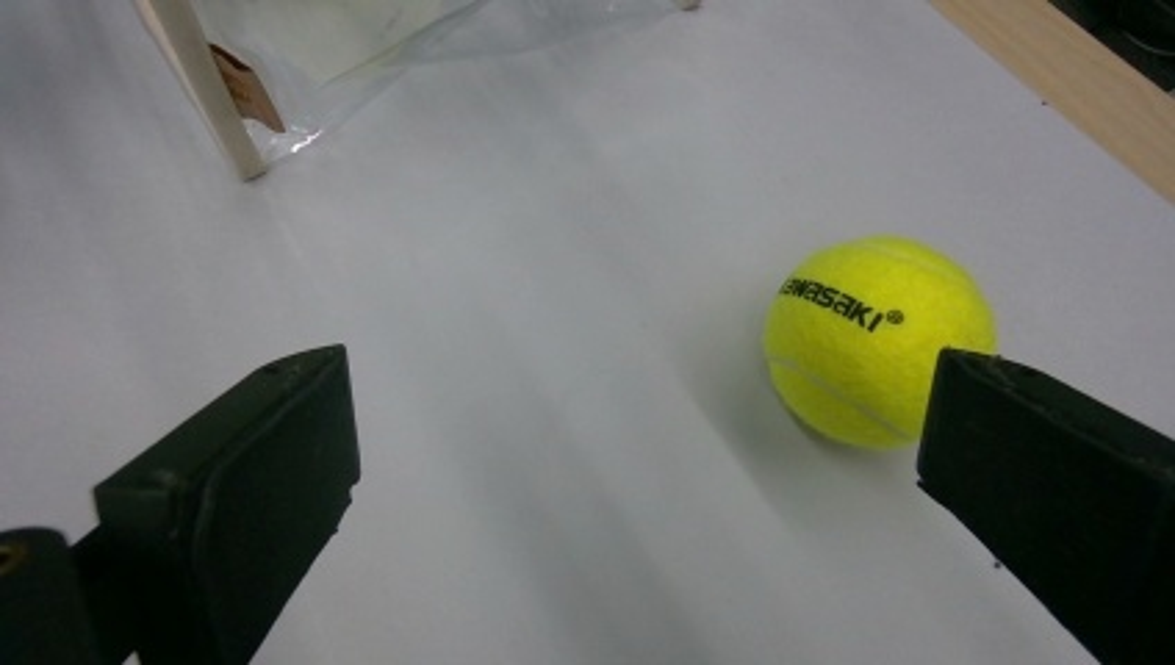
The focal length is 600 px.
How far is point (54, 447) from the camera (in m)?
0.20
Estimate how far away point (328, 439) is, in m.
0.07
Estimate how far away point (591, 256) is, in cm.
23.7
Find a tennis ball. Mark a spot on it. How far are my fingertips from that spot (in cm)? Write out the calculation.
Where the fingertips would meet: pixel (634, 367), depth ≈ 11.2 cm
Tennis ball: pixel (879, 303), depth ≈ 16.4 cm
Ahead = object depth - fingertip depth = 16.4 - 11.2 = 5.2 cm
Right of the fingertips ≈ 7.1 cm
Down from the fingertips ≈ -1.4 cm
Distance = sqrt(ahead^2 + right^2 + down^2) = sqrt(5.2^2 + 7.1^2 + (-1.4)^2) = 8.9 cm
